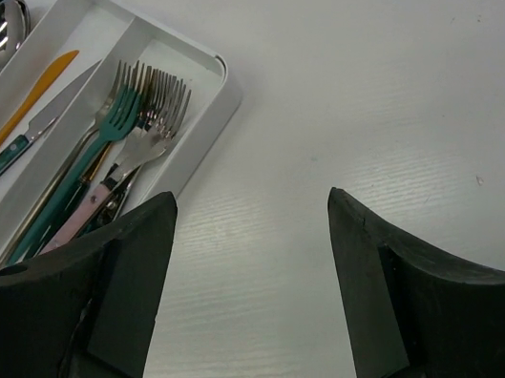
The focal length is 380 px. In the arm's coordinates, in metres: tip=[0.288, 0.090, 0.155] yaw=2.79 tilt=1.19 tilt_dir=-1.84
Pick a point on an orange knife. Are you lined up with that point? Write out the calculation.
Orange knife: pixel (14, 120)
Going straight down, the gripper lands at: (296, 233)
Error right in the picture ~ -0.248 m
Error up in the picture ~ 0.105 m
Picture right, in the arm's axes = (cos(yaw), sin(yaw)) = (cos(2.79), sin(2.79)) = (-0.939, 0.344)
Picture up, in the arm's axes = (-sin(yaw), cos(yaw)) = (-0.344, -0.939)
Move = error right * picture right + error up * picture up = -0.248 * (-0.939, 0.344) + 0.105 * (-0.344, -0.939) = (0.197, -0.184) m
Goal = tip + move = (0.288, 0.090) + (0.197, -0.184) = (0.485, -0.094) m
Distance to move = sqrt(0.197**2 + (-0.184)**2) = 0.270 m
Lined up (within 0.02 m)? 0.270 >= 0.02, so no
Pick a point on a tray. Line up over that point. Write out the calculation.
Tray: pixel (220, 100)
Going straight down, the gripper lands at: (296, 233)
Error right in the picture ~ -0.047 m
Error up in the picture ~ 0.094 m
Picture right, in the arm's axes = (cos(yaw), sin(yaw)) = (cos(2.79), sin(2.79)) = (-0.939, 0.344)
Picture up, in the arm's axes = (-sin(yaw), cos(yaw)) = (-0.344, -0.939)
Move = error right * picture right + error up * picture up = -0.047 * (-0.939, 0.344) + 0.094 * (-0.344, -0.939) = (0.012, -0.104) m
Goal = tip + move = (0.288, 0.090) + (0.012, -0.104) = (0.300, -0.014) m
Distance to move = sqrt(0.012**2 + (-0.104)**2) = 0.105 m
Lined up before moving (within 0.02 m)? 0.105 >= 0.02, so no
